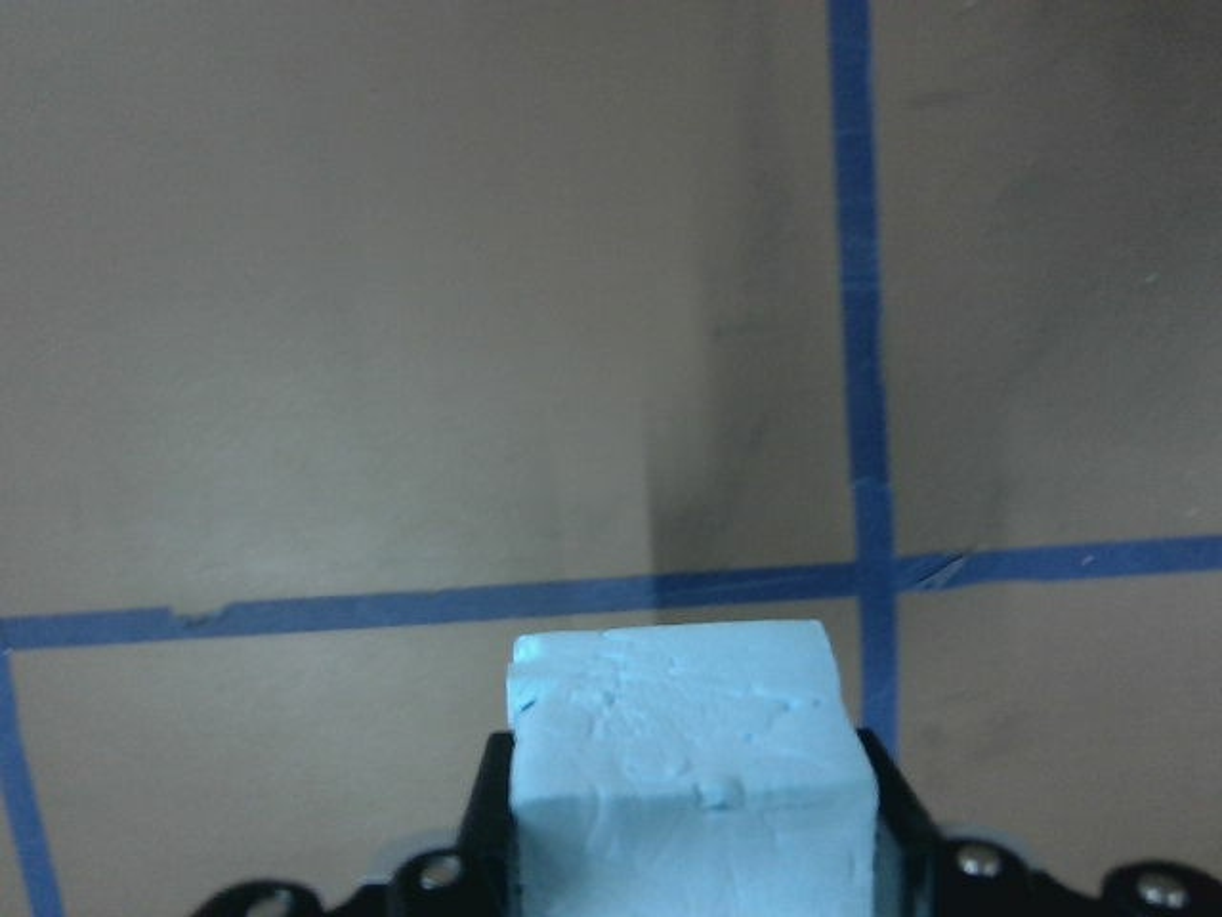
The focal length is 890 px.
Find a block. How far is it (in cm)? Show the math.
Pixel: (694, 778)
Opposite edges: (512, 768), (869, 768)
Size in the image = 869 - 512 = 357 px
Real size ~ 5.5 cm
Distance from the camera = focal length * real size / size in the image = 890 * 5.5 / 357 = 13.7 cm
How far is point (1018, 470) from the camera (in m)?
0.229
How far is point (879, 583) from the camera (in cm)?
23.6
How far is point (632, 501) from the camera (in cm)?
23.3
